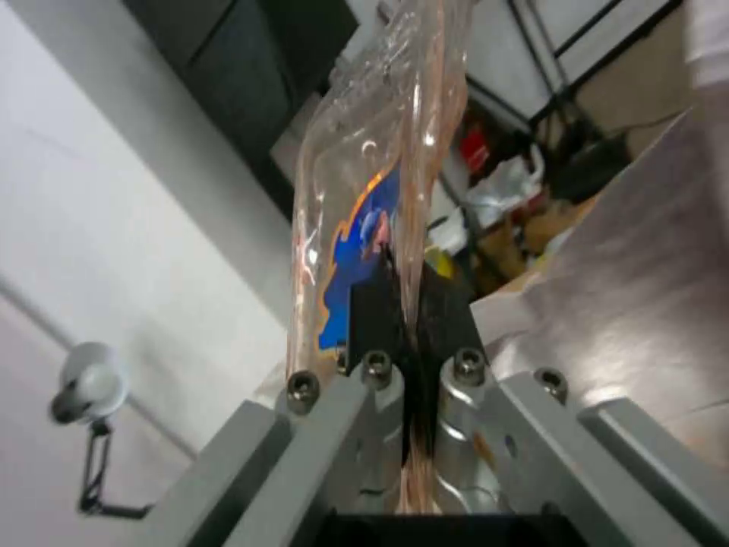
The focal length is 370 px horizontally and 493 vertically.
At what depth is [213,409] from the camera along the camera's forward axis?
97.5 cm

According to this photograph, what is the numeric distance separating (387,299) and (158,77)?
2.683 ft

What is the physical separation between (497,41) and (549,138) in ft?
2.02

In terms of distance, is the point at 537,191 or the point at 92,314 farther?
the point at 537,191

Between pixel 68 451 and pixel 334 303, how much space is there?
1.26 metres

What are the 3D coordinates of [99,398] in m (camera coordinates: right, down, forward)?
(-0.550, 0.192, 0.758)

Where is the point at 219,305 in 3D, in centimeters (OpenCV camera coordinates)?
(-31.7, 5.1, 80.0)

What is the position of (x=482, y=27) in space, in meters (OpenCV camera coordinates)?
(0.775, -1.224, 2.427)

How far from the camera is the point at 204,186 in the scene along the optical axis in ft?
2.47

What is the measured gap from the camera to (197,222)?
717 millimetres

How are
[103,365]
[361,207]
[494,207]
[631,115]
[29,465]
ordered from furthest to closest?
1. [631,115]
2. [494,207]
3. [29,465]
4. [103,365]
5. [361,207]

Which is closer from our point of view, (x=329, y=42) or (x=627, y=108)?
(x=329, y=42)

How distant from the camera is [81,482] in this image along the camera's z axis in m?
1.07

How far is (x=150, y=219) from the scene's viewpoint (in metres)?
0.72

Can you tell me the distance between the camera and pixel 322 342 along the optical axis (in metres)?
0.15

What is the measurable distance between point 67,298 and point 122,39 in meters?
0.47

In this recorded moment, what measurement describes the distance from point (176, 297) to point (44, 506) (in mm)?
710

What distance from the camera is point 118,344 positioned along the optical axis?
0.91m

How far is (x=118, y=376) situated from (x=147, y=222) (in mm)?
266

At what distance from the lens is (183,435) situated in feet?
3.46

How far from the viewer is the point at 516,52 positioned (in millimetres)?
2484

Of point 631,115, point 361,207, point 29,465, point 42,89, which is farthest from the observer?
point 631,115

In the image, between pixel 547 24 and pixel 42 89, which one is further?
pixel 547 24
